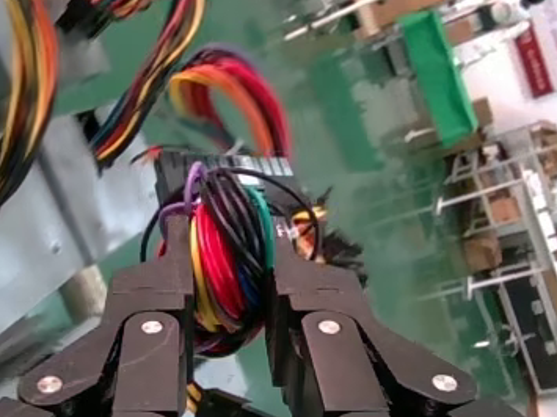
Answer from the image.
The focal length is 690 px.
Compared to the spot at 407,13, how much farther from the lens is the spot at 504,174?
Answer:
1.92 m
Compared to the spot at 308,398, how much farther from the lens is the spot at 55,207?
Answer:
0.16 m
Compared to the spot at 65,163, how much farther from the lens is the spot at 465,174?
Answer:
6.97 m
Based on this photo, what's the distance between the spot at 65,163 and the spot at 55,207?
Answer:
0.02 m
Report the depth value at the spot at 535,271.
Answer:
7.21 m
